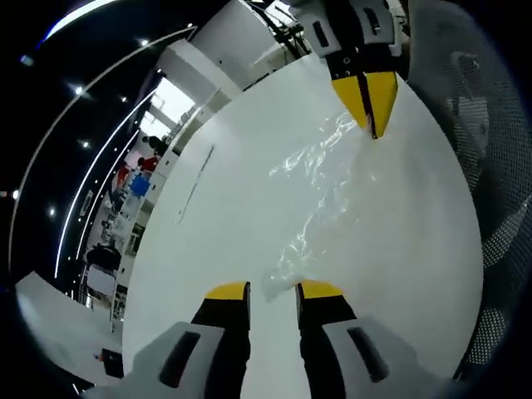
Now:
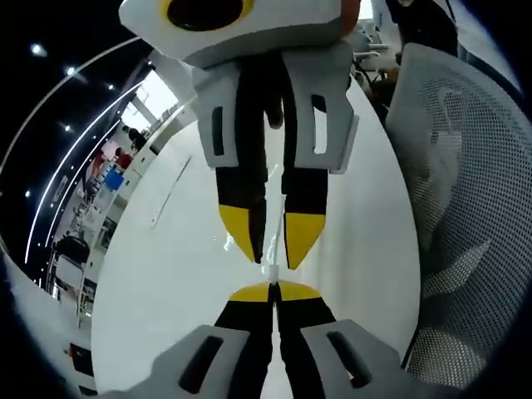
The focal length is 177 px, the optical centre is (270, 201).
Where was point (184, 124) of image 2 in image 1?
[203, 121]
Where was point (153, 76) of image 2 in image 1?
[165, 83]
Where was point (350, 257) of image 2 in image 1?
[400, 218]
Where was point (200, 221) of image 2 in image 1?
[228, 204]
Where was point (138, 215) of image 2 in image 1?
[165, 213]
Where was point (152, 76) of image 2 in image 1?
[164, 84]
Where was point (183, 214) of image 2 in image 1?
[209, 202]
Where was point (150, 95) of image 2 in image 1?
[165, 101]
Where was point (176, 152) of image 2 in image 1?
[199, 145]
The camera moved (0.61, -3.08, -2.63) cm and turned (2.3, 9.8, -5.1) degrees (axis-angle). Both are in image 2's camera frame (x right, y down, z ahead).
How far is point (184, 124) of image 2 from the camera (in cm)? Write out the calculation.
Same point in image 1: (203, 121)
Lens distortion: too large to triangulate
Depth: about 258.4 cm
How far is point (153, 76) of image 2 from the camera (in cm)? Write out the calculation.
Same point in image 1: (165, 83)
Lens distortion: too large to triangulate
Depth: about 288.4 cm
